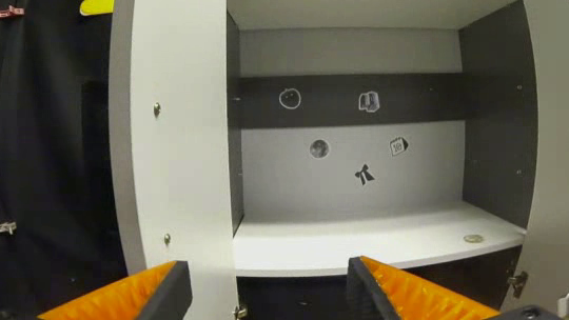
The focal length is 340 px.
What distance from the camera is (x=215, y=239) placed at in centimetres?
34.7

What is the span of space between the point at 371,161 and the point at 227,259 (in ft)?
1.35

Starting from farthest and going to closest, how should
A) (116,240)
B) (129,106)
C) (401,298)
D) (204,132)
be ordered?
(116,240), (204,132), (129,106), (401,298)

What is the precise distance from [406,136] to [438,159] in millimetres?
102

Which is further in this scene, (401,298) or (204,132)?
(204,132)

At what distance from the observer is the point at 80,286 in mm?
902

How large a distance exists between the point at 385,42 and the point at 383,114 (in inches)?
6.86

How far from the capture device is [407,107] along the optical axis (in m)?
0.68

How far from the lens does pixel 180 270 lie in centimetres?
15.0

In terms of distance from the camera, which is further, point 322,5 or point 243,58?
point 243,58

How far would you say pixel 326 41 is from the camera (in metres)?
0.65

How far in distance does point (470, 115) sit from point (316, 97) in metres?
0.34

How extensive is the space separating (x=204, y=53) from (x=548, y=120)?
469mm

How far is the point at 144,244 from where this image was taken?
0.17 meters

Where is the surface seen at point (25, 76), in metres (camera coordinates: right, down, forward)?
(-0.774, -0.246, 0.759)

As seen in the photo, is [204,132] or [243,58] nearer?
[204,132]

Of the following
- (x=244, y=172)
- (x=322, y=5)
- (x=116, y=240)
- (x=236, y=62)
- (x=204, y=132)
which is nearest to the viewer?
(x=204, y=132)

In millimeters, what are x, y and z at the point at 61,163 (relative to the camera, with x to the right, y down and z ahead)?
(-662, 41, 854)

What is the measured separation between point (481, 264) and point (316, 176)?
1.360 feet

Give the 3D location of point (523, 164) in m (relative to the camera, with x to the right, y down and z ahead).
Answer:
(0.396, 0.029, 0.461)

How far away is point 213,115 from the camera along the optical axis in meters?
0.34

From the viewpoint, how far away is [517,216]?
473 millimetres

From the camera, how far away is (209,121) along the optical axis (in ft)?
1.07
